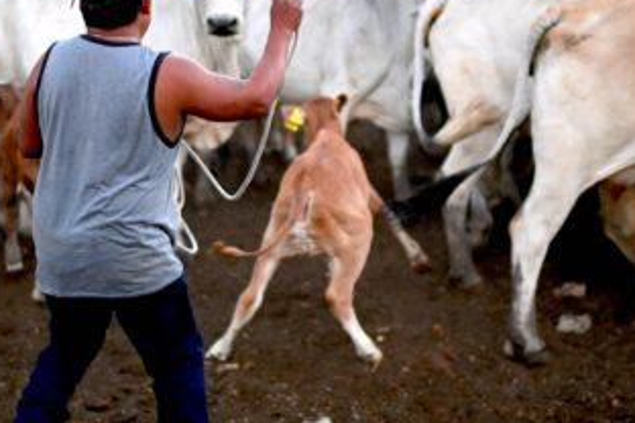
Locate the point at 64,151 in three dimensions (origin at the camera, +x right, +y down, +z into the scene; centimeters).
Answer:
(-83, -20, 418)

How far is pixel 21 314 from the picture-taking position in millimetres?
7275

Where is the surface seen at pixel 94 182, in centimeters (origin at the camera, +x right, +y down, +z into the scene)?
(-73, -10, 416)

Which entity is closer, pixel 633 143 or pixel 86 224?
pixel 86 224

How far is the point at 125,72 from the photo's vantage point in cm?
407

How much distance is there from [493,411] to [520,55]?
2463 millimetres

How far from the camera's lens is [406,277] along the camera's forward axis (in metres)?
7.80

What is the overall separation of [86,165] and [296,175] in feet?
7.61

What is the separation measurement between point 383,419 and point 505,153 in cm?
296

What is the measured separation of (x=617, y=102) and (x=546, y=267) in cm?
204

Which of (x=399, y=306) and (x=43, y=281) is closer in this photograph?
(x=43, y=281)

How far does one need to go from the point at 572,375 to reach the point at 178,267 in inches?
103

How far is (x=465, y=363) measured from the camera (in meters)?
6.45

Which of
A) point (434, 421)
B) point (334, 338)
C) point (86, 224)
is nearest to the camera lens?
point (86, 224)

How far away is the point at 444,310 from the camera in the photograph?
285 inches

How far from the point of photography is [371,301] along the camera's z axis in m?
7.38

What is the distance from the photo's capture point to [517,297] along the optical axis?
6454 millimetres

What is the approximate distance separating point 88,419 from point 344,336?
64.2 inches

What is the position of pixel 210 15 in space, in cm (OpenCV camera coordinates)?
(-60, -111, 721)

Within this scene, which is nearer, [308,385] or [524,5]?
[308,385]

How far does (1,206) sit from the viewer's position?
333 inches

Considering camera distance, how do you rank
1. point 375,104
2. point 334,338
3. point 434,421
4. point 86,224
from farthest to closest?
point 375,104 > point 334,338 > point 434,421 > point 86,224

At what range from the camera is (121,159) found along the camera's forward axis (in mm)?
4133
